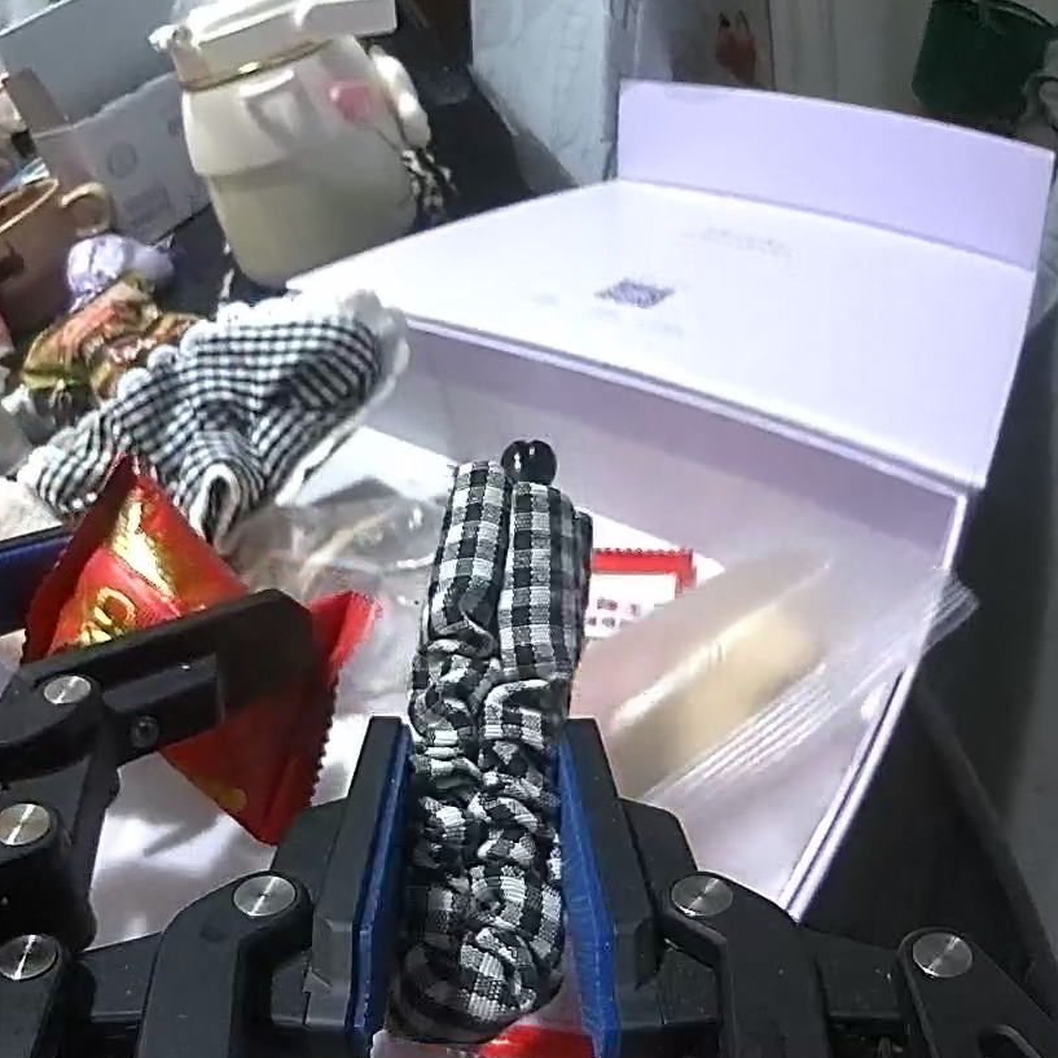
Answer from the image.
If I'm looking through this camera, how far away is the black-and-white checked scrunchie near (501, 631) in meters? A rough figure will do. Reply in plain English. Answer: The camera is 0.12 metres from the black-and-white checked scrunchie near (501, 631).
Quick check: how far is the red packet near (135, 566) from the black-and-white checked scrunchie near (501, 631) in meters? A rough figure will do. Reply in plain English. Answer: Best guess: 0.07 metres.
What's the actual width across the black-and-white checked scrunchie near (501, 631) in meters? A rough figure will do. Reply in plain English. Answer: Roughly 0.02 metres.
